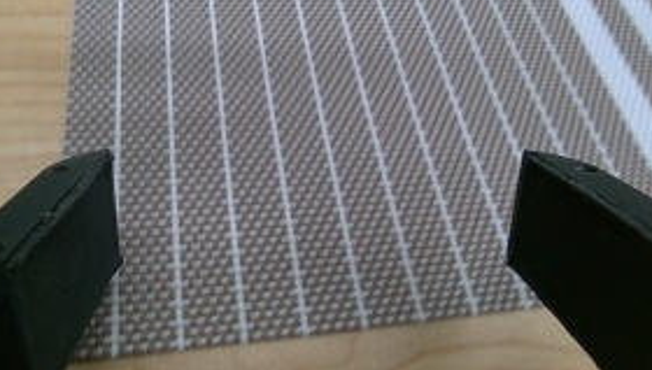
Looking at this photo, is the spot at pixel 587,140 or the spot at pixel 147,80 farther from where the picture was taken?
The spot at pixel 587,140 lies farther out.
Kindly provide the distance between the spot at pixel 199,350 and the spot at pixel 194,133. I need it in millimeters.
Around 49 mm.
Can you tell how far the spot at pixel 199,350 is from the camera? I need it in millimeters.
Approximately 99 mm.
